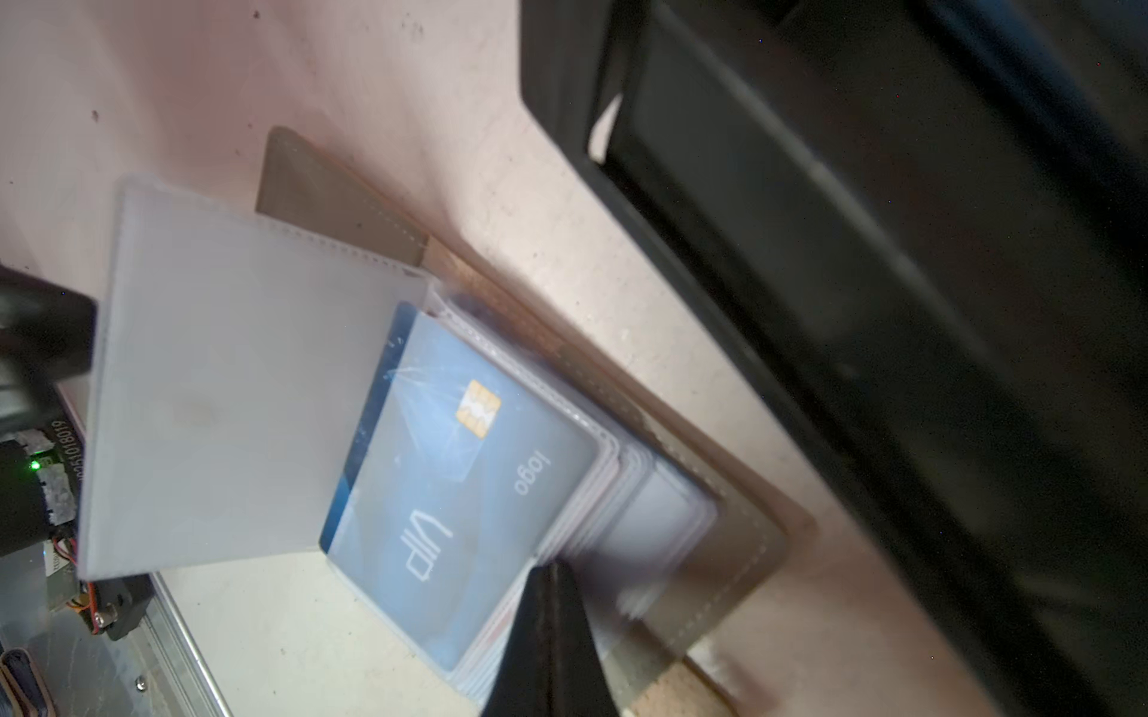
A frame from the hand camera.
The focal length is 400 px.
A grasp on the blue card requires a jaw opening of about 0.055 m.
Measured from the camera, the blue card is 0.096 m away.
